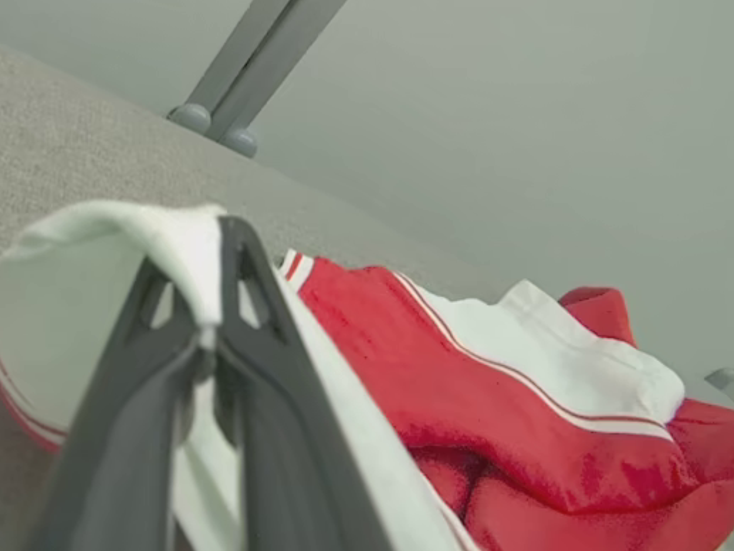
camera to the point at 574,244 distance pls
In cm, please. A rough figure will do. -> Depth: 98 cm.
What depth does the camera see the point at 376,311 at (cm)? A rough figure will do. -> About 37 cm from the camera.
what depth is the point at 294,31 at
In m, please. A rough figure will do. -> 0.66 m.
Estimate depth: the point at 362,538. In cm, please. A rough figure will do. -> Approximately 7 cm.
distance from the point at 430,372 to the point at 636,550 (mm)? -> About 107 mm.
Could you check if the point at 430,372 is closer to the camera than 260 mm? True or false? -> false
